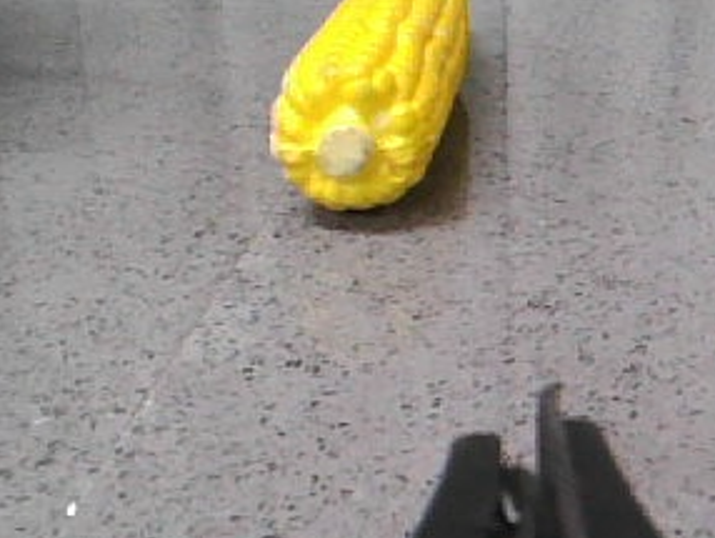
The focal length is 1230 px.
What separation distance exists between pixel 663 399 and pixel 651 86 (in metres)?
0.197

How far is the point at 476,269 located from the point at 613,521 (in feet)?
0.779

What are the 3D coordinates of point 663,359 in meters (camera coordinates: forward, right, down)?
(0.286, 0.072, 0.021)

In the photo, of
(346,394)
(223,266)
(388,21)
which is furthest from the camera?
(388,21)

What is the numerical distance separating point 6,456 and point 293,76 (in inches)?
5.19

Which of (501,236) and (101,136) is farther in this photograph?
(101,136)

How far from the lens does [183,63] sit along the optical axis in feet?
1.593

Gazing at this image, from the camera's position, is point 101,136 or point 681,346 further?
point 101,136

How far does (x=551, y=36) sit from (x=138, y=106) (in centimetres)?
16.8

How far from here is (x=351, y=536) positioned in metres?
0.242

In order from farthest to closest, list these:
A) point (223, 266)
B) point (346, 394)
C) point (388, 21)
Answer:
point (388, 21)
point (223, 266)
point (346, 394)

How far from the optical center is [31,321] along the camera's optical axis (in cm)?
32.1

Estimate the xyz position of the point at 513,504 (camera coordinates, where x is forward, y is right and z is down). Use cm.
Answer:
(9.8, 1.2, 1.8)

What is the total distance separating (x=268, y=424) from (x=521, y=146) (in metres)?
0.161

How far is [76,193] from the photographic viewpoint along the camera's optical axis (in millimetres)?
386

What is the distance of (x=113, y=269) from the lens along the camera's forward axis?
0.343 metres

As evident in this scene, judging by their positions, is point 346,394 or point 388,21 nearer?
point 346,394

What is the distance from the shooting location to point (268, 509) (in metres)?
0.252

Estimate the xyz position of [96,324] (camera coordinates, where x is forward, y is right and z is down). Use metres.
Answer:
(0.318, -0.064, 0.013)

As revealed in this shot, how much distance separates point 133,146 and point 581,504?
13.29 inches

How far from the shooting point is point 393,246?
0.344 m

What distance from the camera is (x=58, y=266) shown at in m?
0.345

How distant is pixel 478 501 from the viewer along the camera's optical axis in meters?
0.097
